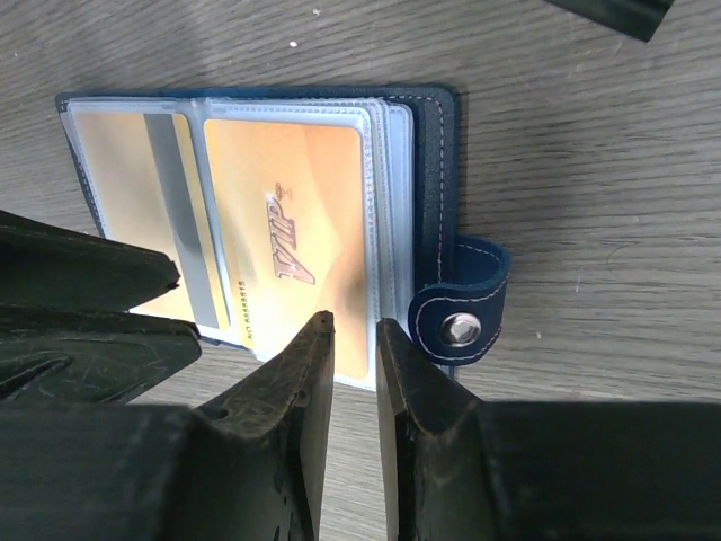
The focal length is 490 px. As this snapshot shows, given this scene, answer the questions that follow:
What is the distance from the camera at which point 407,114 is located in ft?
0.407

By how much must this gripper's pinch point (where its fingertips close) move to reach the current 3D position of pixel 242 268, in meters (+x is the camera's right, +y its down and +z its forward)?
(-0.039, -0.018, 0.022)

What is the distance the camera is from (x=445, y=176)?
13.2cm

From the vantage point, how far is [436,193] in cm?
13.4

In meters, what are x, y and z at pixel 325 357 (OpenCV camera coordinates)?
(-0.009, 0.022, 0.122)

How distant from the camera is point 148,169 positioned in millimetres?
175

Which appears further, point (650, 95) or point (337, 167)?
point (337, 167)

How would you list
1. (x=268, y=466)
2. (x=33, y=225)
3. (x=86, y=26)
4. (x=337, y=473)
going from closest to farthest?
(x=268, y=466)
(x=33, y=225)
(x=86, y=26)
(x=337, y=473)

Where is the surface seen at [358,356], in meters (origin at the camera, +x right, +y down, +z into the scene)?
(0.000, 0.029, 0.163)

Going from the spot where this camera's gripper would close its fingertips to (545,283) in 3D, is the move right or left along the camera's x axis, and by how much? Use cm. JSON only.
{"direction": "right", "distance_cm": 5.4}

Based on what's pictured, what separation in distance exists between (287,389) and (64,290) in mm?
108

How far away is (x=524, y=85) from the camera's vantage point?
0.118 meters

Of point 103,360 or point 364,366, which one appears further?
point 364,366

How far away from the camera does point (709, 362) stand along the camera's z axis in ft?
0.405

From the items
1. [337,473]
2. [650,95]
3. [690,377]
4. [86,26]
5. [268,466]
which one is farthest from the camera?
[337,473]

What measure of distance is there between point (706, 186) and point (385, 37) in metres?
0.085

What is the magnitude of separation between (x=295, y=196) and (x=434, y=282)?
0.049 metres

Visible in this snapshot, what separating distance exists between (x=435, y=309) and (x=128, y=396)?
9.7 cm

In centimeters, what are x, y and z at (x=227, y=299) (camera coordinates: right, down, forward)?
(-5.0, 1.1, 18.3)

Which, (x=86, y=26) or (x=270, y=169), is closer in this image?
(x=270, y=169)

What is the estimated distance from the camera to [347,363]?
167 millimetres

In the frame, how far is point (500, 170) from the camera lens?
12.9 centimetres

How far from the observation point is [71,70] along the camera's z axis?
18.9 cm

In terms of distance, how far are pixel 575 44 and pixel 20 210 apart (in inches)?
10.40

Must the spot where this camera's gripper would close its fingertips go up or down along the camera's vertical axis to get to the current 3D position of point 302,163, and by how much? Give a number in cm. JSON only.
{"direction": "up", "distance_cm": 4.8}

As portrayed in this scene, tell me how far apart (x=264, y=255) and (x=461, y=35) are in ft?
0.294

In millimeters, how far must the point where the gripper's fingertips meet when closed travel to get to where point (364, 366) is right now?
21
